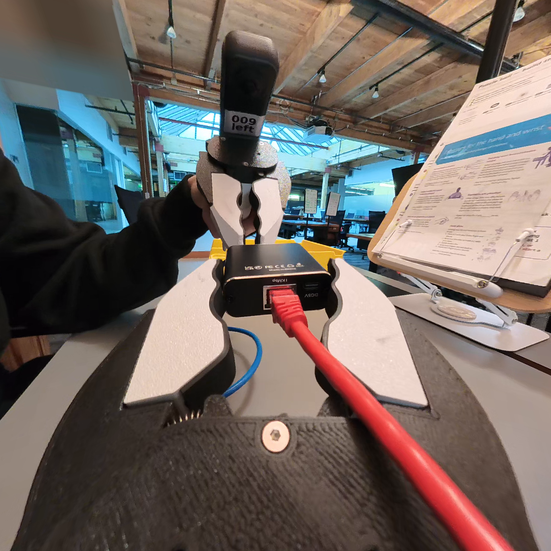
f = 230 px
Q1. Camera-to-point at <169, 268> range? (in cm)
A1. 33.0 centimeters

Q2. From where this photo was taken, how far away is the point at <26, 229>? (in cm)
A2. 28.2 centimeters

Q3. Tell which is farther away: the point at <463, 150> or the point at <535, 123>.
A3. the point at <463, 150>

